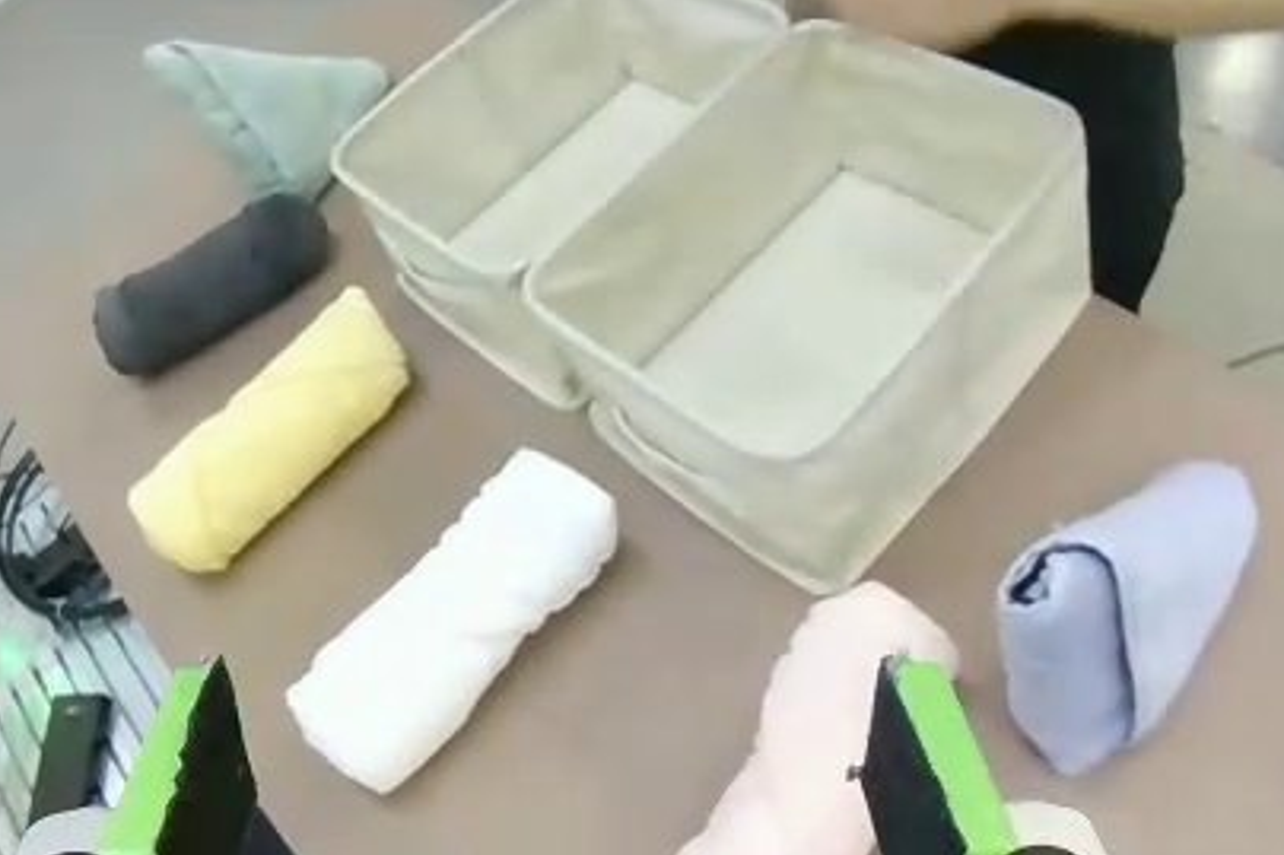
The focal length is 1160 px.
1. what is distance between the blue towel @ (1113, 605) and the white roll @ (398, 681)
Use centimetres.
37.1 cm.
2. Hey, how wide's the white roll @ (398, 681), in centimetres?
7.4 cm.
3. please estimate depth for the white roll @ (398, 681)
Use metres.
0.616 m.
